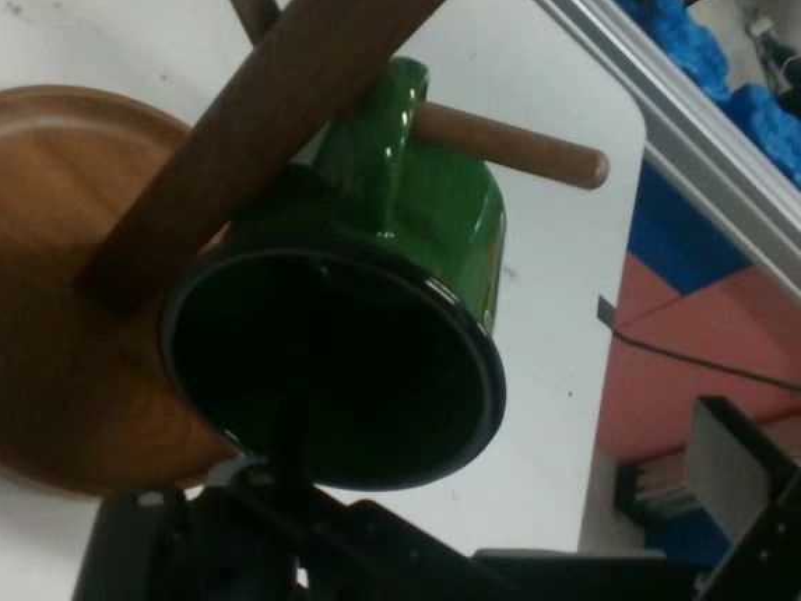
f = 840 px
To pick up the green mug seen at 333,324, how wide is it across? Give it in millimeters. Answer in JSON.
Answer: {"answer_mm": 109}
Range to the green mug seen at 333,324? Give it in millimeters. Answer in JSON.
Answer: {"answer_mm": 286}
